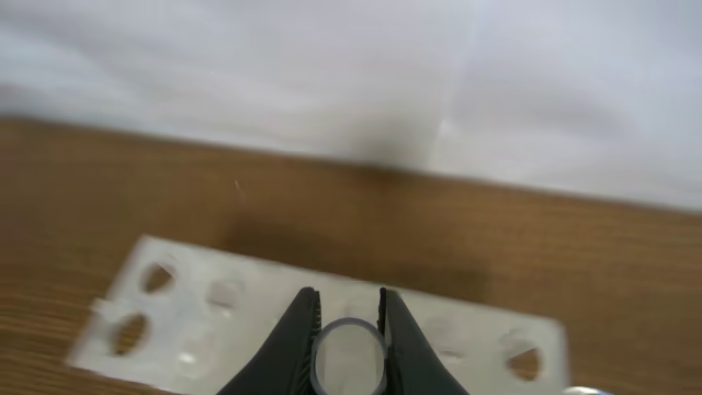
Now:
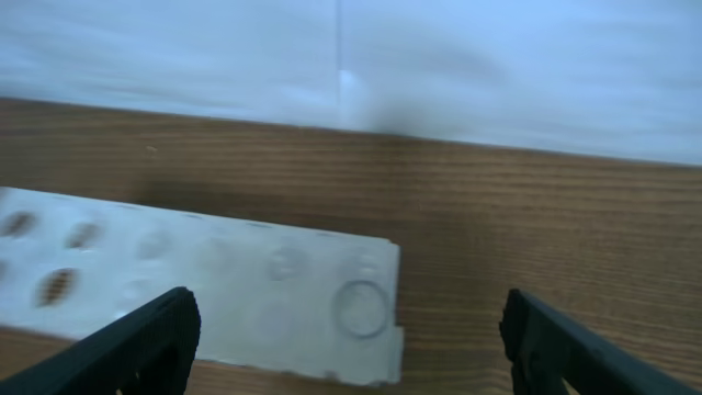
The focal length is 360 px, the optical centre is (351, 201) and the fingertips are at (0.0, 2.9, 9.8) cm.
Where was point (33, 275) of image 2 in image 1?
[179, 339]
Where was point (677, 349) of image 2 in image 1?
out of view
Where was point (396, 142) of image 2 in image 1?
[486, 187]
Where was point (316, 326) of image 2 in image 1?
out of view
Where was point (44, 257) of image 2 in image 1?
[187, 318]
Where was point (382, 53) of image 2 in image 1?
[494, 101]
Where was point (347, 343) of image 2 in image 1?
out of view
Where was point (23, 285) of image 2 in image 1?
[170, 349]
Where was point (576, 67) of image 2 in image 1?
out of view
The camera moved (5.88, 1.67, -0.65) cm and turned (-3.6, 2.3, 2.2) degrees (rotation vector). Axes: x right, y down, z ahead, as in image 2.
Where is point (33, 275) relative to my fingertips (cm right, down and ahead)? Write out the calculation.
In image 1: (179, 339)
Lens distortion: small
Corrected for the turn = (179, 339) rotated by (3.6, -2.3, -2.2) degrees = (170, 323)
Shift in x = 170 − 33 = 137 px
Pixels from centre = 170 − 351 = -181 px
Depth = (focal length × move right − pixels from centre × move ahead) / shift = (360 × 5.88 − (-181) × (-0.65)) / 137 = (2116.8 − 117.65) / 137 = 1999.15 / 137 = 14.6 cm
Right of the camera ≈ -13.1 cm
Down from the camera ≈ 3.1 cm
Offset = (right, down, depth) − fingertips = (-13.1, 3.1, 14.6) − (0.0, 2.9, 9.8) = (-13.1, 0.2, 4.8) cm
Between the fingers? no
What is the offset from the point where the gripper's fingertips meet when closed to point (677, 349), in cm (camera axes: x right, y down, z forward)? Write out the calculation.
In image 1: out of view, so can't triangulate
Depth ≈ 22.2 cm
Right of the camera ≈ 20.3 cm
Down from the camera ≈ 9.3 cm
Offset = (right, down, depth) − fingertips = (20.3, 9.3, 22.2) − (0.0, 2.9, 9.8) = (20.3, 6.4, 12.4) cm
Between the fingers? no
